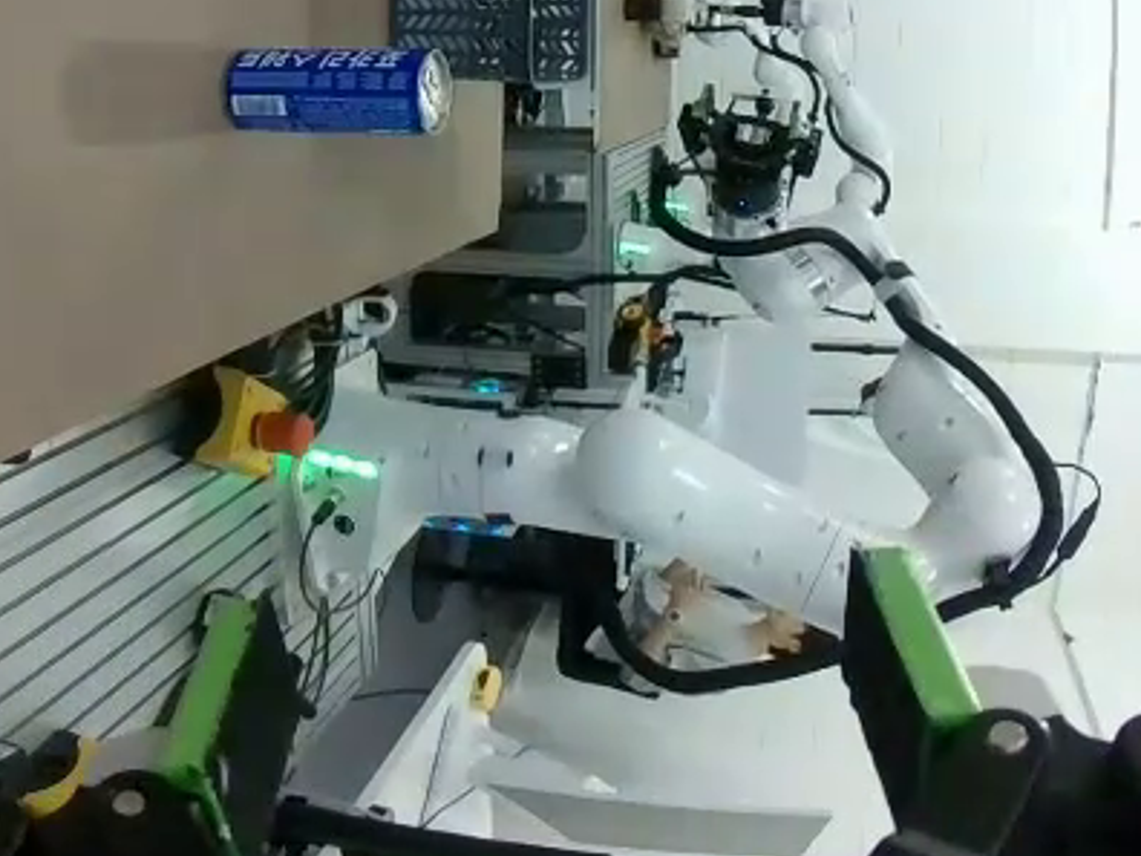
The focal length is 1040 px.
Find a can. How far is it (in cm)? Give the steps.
Location: (280, 87)
Opposite edges: (338, 50), (338, 131)
Apparent span = 131 - 50 = 81 px
Physical span ~ 4.9 cm
Distance from the camera = focal length * physical span / apparent span = 1040 * 4.9 / 81 = 62.9 cm
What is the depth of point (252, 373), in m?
0.913
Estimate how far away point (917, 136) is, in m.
4.408
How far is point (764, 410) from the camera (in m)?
3.439
